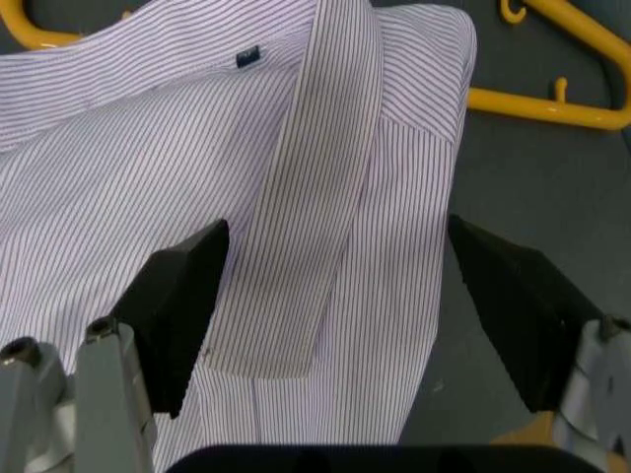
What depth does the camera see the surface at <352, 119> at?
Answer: 14.6 cm
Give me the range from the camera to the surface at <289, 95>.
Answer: 14.9 cm
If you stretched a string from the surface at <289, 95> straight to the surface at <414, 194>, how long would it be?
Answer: 6.9 cm
